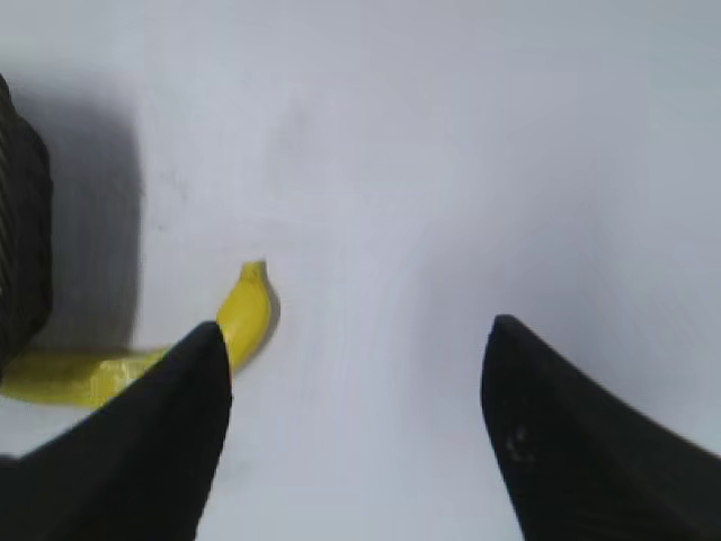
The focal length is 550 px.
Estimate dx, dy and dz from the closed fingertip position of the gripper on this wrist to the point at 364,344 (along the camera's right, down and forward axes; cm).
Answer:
(0.2, 3.4, 22.5)

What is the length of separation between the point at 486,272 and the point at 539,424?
0.836 ft

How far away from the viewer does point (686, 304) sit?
0.34 meters

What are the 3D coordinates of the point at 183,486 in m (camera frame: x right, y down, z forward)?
(-0.030, 0.039, 0.092)

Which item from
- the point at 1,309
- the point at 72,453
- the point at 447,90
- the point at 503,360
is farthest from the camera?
the point at 447,90

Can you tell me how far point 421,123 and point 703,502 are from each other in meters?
0.29

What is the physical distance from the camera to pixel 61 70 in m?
0.33

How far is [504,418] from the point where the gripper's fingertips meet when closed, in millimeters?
32

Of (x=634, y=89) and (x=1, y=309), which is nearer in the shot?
(x=1, y=309)

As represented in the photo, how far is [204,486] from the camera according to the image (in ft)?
0.34

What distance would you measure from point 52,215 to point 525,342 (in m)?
0.32

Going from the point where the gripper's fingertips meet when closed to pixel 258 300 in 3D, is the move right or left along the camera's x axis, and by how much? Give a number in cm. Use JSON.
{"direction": "left", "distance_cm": 5.9}

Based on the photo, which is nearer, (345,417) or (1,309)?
(1,309)

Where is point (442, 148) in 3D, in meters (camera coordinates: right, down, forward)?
(0.048, -0.062, 0.336)

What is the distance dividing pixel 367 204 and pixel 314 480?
17.8cm

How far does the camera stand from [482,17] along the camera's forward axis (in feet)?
1.08

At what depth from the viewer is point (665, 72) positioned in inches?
13.12

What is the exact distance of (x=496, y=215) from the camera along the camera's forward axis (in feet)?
1.11

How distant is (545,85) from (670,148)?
0.09 metres

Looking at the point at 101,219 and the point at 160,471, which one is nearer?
the point at 160,471

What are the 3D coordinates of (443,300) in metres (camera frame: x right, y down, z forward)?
(0.050, 0.031, 0.344)

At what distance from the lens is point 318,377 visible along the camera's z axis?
1.140 ft

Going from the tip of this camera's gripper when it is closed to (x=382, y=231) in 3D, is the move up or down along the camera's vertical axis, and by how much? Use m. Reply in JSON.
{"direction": "up", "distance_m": 0.037}

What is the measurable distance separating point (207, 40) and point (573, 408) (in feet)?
1.03

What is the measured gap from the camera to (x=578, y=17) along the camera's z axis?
33.0cm

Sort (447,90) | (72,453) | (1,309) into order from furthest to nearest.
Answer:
(447,90)
(1,309)
(72,453)

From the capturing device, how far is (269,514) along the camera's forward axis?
356 mm
